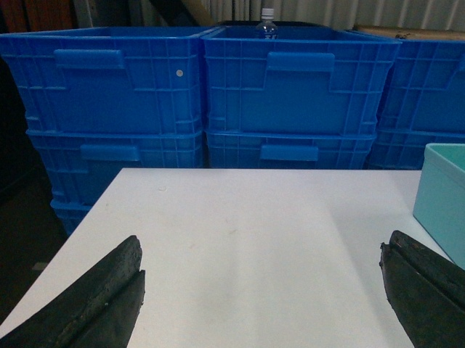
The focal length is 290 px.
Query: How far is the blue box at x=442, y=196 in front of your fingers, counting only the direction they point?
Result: In the gripper's forward direction, the gap from the tips to the blue box at x=442, y=196 measures 8.3 inches.
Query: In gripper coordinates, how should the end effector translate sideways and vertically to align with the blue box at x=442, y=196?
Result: In the gripper frame, pointing the fingers straight at the blue box at x=442, y=196 calls for a shift of 9.1 inches to the right and 4.8 inches down.
